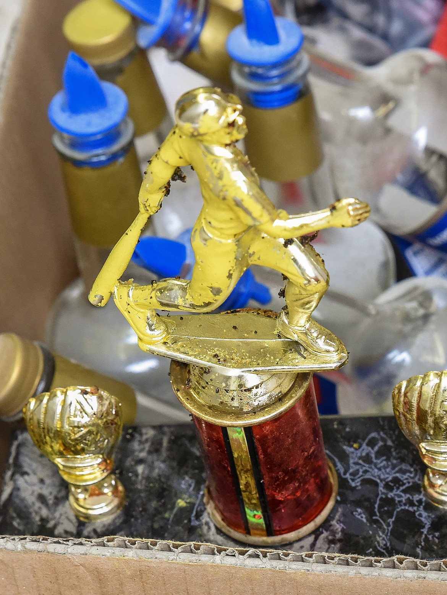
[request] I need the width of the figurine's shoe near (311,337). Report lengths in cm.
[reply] 0.9 cm
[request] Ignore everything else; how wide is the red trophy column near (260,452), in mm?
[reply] 44 mm
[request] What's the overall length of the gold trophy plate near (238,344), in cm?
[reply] 7.1 cm
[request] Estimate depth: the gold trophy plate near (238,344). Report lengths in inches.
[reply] 15.7 in
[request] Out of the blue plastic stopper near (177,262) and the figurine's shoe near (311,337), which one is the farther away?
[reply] the blue plastic stopper
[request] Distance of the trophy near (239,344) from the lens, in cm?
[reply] 39.8 cm
